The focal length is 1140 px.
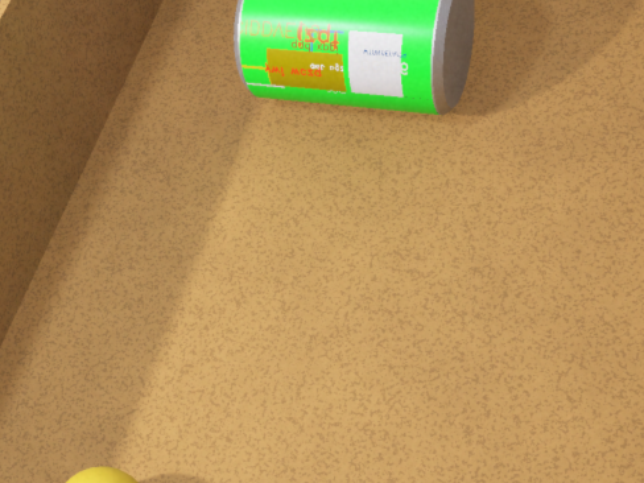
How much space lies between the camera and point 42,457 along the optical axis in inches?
21.17

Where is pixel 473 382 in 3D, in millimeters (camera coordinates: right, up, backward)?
(68, -64, -519)

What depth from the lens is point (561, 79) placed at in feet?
1.983

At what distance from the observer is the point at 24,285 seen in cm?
59.2

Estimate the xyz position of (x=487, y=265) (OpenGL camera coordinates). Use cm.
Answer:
(7.9, -1.2, -55.1)

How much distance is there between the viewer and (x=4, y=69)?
0.549 meters

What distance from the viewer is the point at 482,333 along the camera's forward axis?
53.1 centimetres

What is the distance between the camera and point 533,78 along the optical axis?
0.608 meters

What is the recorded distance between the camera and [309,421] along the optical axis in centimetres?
52.3

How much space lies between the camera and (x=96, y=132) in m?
0.643

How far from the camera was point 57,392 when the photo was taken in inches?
21.90
